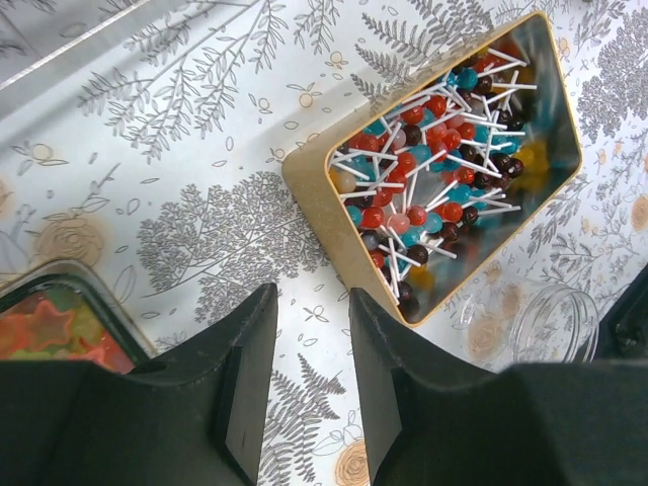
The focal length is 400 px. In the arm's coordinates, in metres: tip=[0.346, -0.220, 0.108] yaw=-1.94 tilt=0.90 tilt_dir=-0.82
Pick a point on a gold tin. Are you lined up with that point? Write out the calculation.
Gold tin: pixel (314, 198)
Spot straight below the gripper: (239, 265)
Error right in the picture ~ 0.034 m
Error up in the picture ~ 0.038 m
Picture right, in the arm's axes = (cos(yaw), sin(yaw)) = (cos(-1.94), sin(-1.94)) = (-0.361, -0.933)
Picture up, in the arm's axes = (-sin(yaw), cos(yaw)) = (0.933, -0.361)
Move = error right * picture right + error up * picture up = 0.034 * (-0.361, -0.933) + 0.038 * (0.933, -0.361) = (0.023, -0.045) m
Target = tip + move = (0.346, -0.220) + (0.023, -0.045) = (0.369, -0.265) m
Length of the move = sqrt(0.023**2 + (-0.045)**2) = 0.051 m
Lined up (within 0.02 m)? 0.051 >= 0.02, so no
